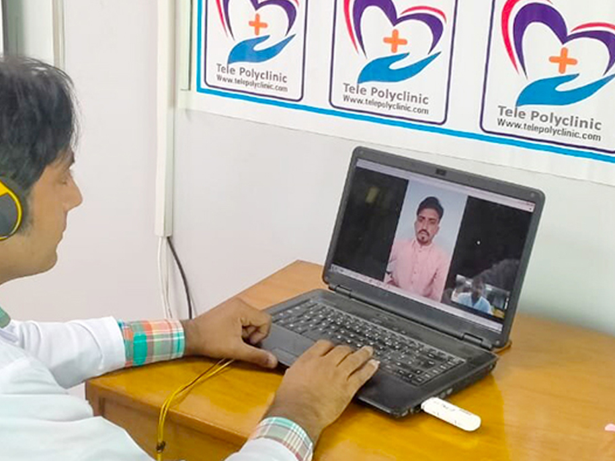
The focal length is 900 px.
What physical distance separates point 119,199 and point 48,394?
1001mm

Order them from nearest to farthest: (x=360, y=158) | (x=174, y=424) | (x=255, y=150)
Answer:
(x=174, y=424)
(x=360, y=158)
(x=255, y=150)

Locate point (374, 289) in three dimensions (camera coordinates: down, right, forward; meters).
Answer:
(0.09, 0.10, 1.33)

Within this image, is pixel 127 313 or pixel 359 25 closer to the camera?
pixel 359 25

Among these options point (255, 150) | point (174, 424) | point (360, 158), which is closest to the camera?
point (174, 424)

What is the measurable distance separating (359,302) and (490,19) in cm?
46

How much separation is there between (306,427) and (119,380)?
0.92 ft

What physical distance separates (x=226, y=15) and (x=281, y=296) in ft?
1.72

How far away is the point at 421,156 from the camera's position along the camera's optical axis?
1474mm

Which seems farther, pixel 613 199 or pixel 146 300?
pixel 146 300

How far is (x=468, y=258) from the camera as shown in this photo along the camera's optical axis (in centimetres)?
124

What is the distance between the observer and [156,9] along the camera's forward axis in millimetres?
1659

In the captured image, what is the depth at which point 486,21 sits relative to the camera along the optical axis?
1.36 metres

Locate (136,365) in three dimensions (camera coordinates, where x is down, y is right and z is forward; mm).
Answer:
(179, -226, 1184)

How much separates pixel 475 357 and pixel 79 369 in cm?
52

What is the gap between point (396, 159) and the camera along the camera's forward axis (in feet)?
4.24

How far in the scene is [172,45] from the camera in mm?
1650

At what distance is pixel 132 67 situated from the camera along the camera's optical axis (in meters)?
1.72

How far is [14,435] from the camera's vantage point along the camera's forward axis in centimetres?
81

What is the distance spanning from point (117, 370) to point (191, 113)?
645 millimetres

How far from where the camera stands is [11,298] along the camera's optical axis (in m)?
2.07

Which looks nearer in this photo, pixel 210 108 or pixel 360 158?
pixel 360 158

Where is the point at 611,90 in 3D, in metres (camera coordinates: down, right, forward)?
(-0.20, 0.43, 1.30)
